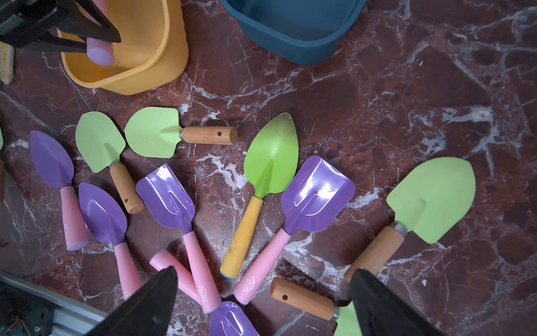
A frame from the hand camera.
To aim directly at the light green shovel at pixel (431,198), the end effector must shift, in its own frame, down.
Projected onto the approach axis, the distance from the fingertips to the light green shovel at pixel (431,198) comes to 12.9 centimetres.
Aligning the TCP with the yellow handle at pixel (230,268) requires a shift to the left.
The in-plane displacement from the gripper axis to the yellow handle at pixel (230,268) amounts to 4.2 centimetres left and 12.4 centimetres down.
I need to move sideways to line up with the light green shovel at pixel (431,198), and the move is 20.4 centimetres right.
